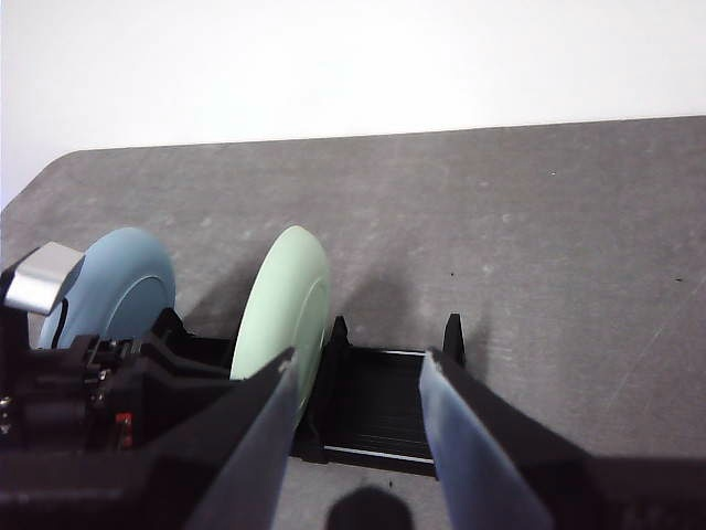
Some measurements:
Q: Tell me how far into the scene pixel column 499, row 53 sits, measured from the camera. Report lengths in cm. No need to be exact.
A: 68 centimeters
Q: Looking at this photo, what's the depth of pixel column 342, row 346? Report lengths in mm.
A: 493 millimeters
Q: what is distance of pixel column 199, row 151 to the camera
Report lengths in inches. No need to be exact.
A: 35 inches
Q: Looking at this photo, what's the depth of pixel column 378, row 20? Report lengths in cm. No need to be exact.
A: 68 centimeters
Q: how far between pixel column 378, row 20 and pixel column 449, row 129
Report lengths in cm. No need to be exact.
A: 19 centimeters
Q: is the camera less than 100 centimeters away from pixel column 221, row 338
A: yes
